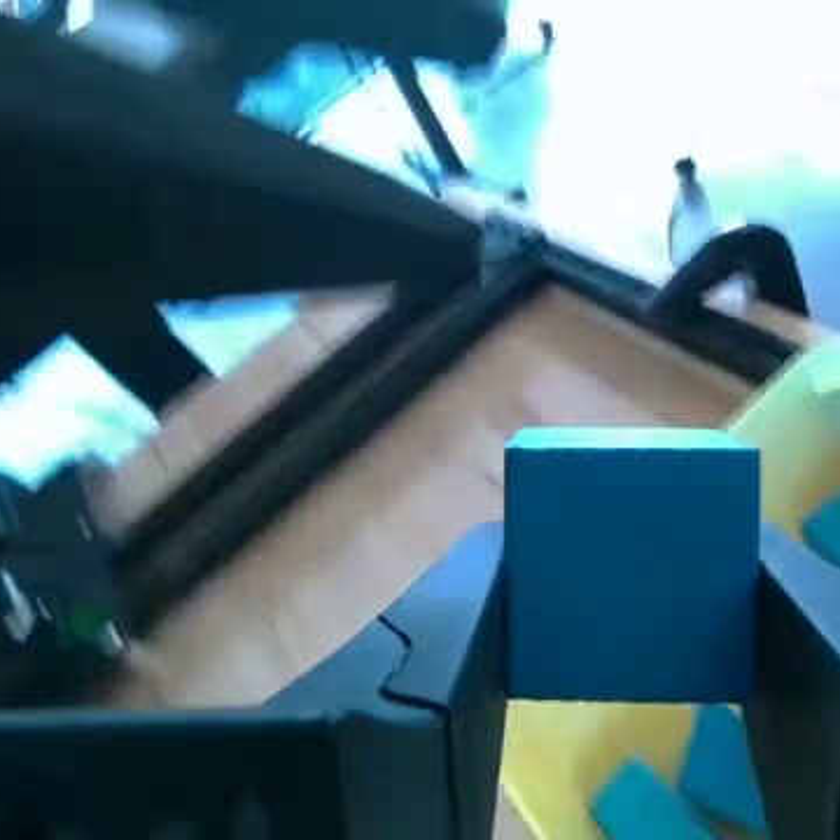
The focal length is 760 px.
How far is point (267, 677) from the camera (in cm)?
36.5
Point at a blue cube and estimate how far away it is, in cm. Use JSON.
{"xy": [633, 500], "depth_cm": 8.6}
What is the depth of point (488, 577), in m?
0.085
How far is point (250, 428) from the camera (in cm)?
47.3
